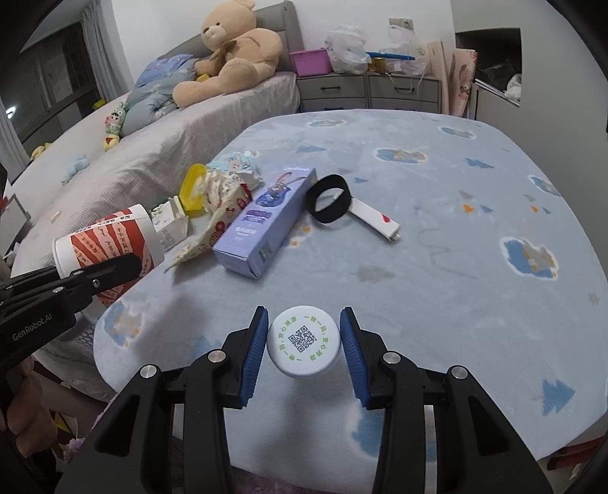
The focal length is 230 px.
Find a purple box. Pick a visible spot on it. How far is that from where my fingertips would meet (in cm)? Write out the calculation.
Where the fingertips would meet: pixel (306, 319), depth ≈ 12.9 cm
Purple box: pixel (254, 237), depth ≈ 20.5 cm
Forward = object depth - fingertip depth = 20.5 - 12.9 = 7.6 cm
Right of the fingertips ≈ -4.6 cm
Down from the fingertips ≈ -5.2 cm
Total distance = √(forward² + right² + down²) = √(7.6² + (-4.6)² + (-5.2)²) = 10.3 cm
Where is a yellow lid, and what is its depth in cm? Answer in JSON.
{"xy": [190, 192], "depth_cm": 33.3}
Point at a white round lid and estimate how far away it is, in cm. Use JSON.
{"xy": [303, 344], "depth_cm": 10.9}
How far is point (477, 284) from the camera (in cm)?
16.4
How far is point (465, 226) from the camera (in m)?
0.208
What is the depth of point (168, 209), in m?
0.287
